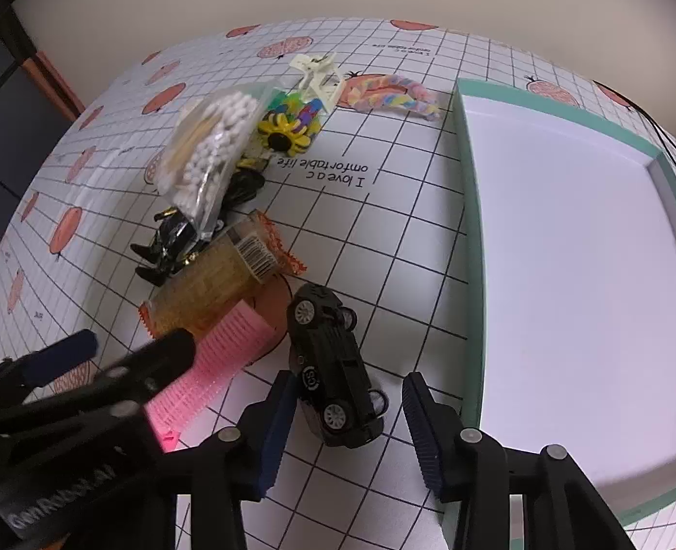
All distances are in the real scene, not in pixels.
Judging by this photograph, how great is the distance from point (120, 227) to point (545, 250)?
0.291 m

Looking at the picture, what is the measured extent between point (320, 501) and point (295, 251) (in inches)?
4.88

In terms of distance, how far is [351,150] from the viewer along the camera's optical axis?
0.596 feet

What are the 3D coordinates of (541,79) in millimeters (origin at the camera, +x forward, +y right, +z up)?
(249, 252, 254)

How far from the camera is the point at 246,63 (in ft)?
0.817

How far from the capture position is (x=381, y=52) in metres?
0.249

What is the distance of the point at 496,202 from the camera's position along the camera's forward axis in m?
0.163

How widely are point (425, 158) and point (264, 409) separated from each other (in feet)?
0.563

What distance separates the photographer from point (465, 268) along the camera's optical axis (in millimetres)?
148

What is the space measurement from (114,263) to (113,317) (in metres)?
0.041

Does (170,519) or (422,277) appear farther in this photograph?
(422,277)

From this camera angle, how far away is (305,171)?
6.96 inches

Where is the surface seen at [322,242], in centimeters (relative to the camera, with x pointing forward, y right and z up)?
(15.5, -0.8, 1.7)

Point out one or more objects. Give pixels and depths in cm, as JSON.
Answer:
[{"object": "tray", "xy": [476, 269], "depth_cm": 13.2}, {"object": "glossy black toy car", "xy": [334, 366], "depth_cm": 10.7}, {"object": "bench", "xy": [390, 259], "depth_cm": 15.2}]

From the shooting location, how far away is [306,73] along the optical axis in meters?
0.220

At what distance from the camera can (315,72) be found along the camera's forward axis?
218mm

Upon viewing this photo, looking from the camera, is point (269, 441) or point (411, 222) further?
point (411, 222)
